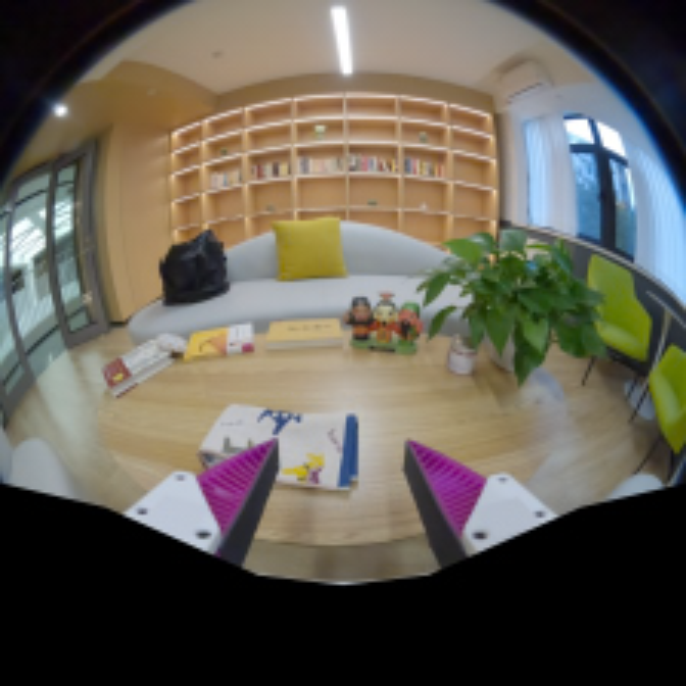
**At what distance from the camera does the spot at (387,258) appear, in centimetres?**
~159.4 cm

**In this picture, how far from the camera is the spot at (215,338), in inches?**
~28.1 in

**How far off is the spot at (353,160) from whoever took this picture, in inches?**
~95.4 in

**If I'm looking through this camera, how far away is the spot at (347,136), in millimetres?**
~2141 mm

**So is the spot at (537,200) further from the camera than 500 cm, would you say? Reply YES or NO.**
NO

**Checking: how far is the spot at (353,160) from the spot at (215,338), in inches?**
~104.0 in

